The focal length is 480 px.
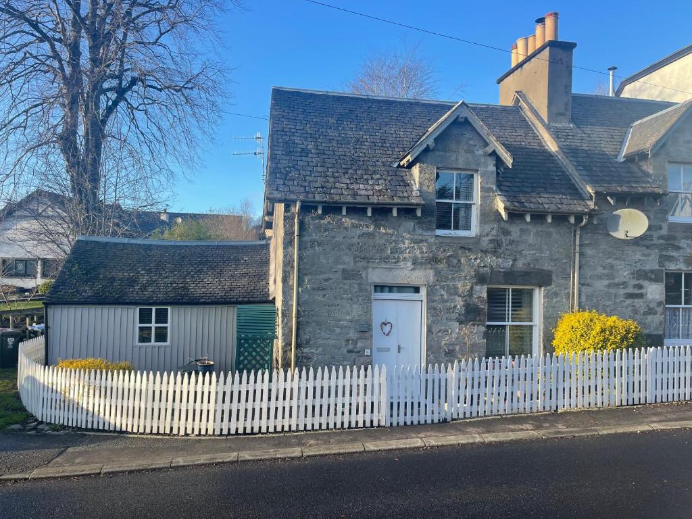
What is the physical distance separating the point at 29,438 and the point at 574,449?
9.02m

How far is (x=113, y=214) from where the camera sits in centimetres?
2153

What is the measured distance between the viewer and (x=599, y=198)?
37.3 ft

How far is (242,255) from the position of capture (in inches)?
640

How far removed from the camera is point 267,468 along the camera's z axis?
684cm

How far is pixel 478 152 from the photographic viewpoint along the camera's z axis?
1107cm

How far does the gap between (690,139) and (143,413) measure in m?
13.9

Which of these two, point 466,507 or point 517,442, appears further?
point 517,442

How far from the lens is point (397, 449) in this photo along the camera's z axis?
24.6 feet

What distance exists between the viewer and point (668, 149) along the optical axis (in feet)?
39.1

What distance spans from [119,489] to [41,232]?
776 inches

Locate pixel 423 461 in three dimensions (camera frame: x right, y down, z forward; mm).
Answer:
(1122, 2926, 6945)

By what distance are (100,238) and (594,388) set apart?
14979mm

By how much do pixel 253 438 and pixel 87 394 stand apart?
10.8 ft

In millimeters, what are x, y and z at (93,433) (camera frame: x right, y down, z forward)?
(-4477, 3087, 8492)

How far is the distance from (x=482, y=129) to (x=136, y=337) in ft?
36.2

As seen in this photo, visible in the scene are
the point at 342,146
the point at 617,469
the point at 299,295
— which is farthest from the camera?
the point at 342,146

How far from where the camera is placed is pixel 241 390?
8203 millimetres

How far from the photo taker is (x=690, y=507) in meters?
5.30

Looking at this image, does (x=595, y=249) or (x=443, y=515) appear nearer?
(x=443, y=515)

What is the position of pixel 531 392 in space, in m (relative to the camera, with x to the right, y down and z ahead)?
(3.55, 2.54, 9.17)

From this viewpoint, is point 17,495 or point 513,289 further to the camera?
point 513,289

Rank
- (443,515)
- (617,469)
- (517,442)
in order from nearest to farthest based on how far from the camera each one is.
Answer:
(443,515) < (617,469) < (517,442)
